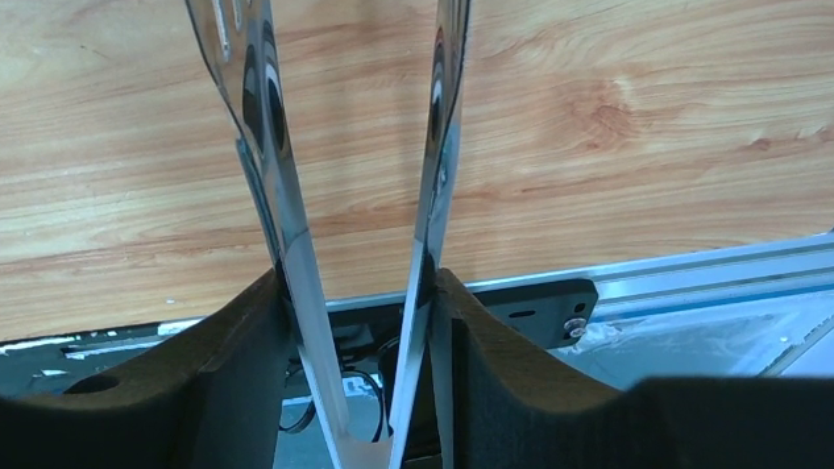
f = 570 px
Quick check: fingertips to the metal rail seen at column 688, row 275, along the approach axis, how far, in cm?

10.8

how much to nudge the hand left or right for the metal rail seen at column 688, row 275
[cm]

right 19.1

